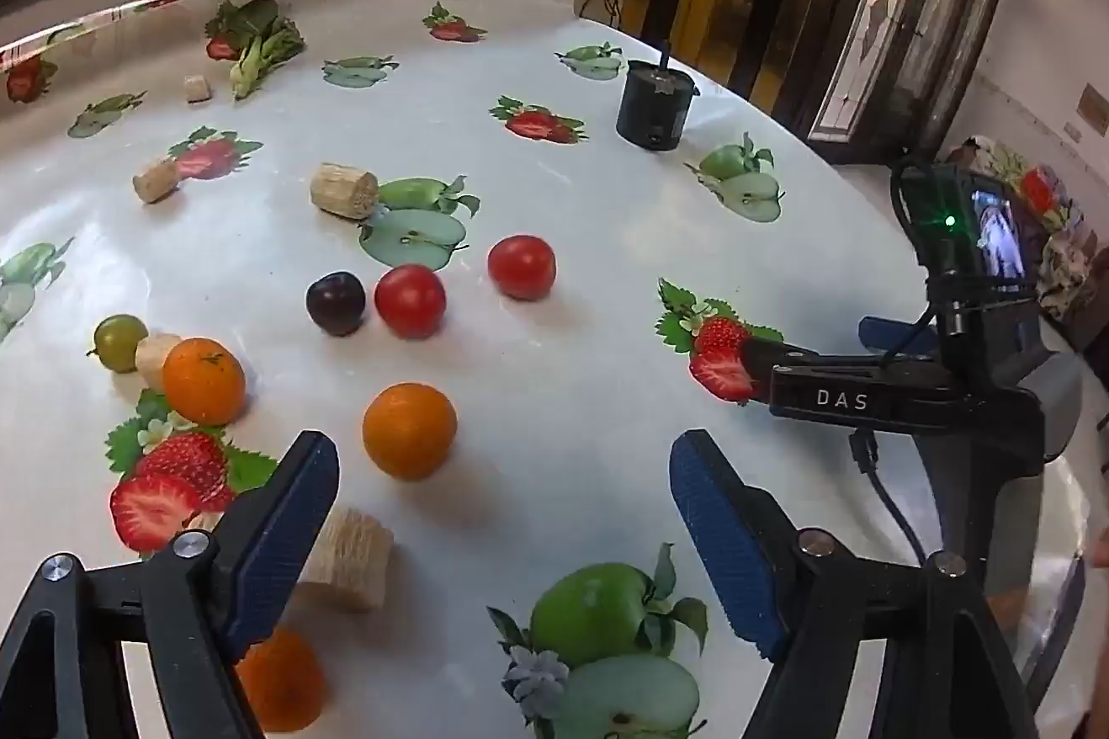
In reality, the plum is 2.7 centimetres wide.
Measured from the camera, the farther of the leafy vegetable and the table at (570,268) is the leafy vegetable.
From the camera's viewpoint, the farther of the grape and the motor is the motor.
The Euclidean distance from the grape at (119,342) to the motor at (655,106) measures 36.0 centimetres.
